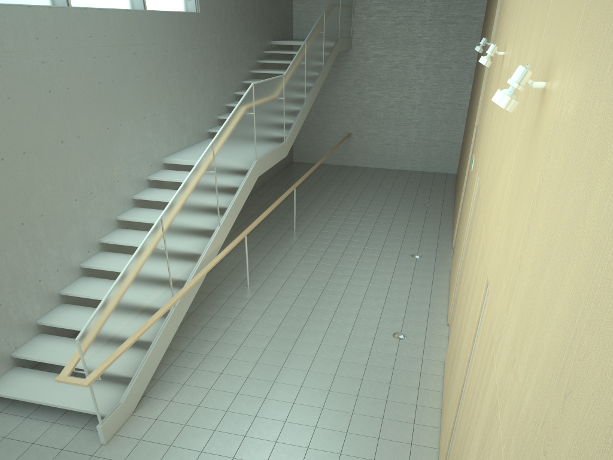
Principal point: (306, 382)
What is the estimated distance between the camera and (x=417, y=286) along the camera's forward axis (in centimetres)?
802

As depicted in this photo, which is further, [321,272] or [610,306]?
[321,272]

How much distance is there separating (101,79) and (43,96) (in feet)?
3.69

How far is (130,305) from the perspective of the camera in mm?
4991

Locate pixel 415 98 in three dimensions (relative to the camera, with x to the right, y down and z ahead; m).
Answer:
(2.84, -7.41, 13.29)

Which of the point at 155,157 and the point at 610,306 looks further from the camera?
the point at 155,157

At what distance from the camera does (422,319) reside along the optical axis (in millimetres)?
7113

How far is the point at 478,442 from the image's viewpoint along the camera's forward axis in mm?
2597

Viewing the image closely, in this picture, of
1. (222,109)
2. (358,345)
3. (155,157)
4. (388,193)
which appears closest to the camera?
(358,345)

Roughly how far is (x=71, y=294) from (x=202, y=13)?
5.74 meters

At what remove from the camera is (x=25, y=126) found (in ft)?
17.5

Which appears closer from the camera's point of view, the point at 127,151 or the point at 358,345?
the point at 358,345

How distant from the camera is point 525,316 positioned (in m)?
1.93

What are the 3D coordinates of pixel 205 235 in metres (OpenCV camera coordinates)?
(-1.27, -1.85, 6.39)

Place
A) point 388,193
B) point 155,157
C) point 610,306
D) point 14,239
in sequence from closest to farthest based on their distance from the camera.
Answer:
point 610,306 < point 14,239 < point 155,157 < point 388,193

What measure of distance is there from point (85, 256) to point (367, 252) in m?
4.77

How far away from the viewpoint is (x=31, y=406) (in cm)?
539

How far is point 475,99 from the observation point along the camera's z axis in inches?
387

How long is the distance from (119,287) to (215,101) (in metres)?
6.43

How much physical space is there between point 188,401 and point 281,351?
142cm

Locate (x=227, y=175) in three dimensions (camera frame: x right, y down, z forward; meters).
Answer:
(-1.05, -2.76, 6.78)

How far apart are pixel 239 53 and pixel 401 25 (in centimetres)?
485

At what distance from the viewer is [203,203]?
6.21 m
